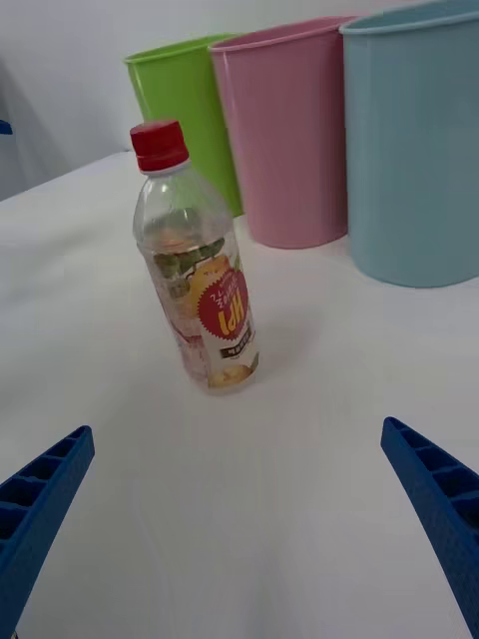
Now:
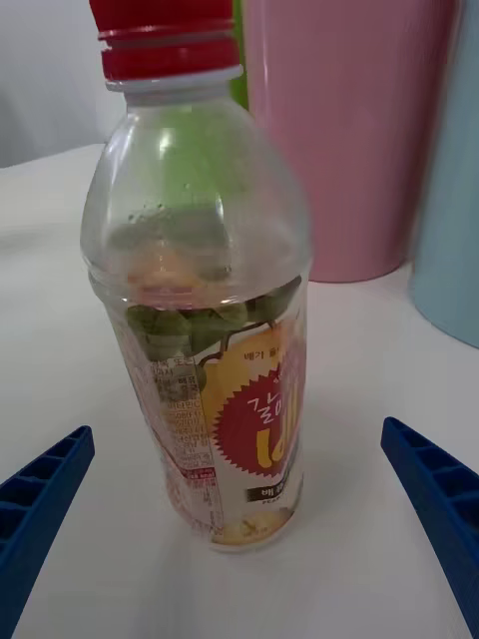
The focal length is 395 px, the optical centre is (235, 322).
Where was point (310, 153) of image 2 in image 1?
[267, 161]
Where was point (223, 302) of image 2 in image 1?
[190, 249]
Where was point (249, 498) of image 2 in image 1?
[223, 355]
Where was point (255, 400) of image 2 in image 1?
[213, 295]
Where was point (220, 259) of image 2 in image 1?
[187, 232]
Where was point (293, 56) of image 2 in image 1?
[247, 102]
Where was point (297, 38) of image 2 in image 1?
[247, 91]
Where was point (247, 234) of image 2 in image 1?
[197, 221]
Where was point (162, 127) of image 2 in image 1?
[161, 185]
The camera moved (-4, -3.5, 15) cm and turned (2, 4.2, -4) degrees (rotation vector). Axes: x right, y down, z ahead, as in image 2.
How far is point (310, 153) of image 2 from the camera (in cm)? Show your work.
Match in image 1: (267, 161)
Lens distortion: small
With the camera's turn undone = (267, 161) rotated by (-2, -4.2, 4) degrees = (248, 179)
Parallax in x = 248 - 310 = -62 px
Pixels from centre = 248 - 235 = 13 px
Depth = (focal length * move right - pixels from centre * move ahead) / parallax = (395 * (-4) - 13 * 15) / (-62) = (-1580 - 195) / (-62) = -1775 / (-62) = 28.6 cm
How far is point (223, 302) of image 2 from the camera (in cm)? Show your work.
Match in image 1: (190, 249)
Lens distortion: small
With the camera's turn undone = (190, 249) rotated by (-2, -4.2, 4) degrees = (166, 258)
Parallax in x = 166 - 223 = -57 px
Pixels from centre = 166 - 235 = -69 px
Depth = (focal length * move right - pixels from centre * move ahead) / parallax = (395 * (-4) - (-69) * 15) / (-57) = (-1580 - (-1035)) / (-57) = -545 / (-57) = 9.6 cm
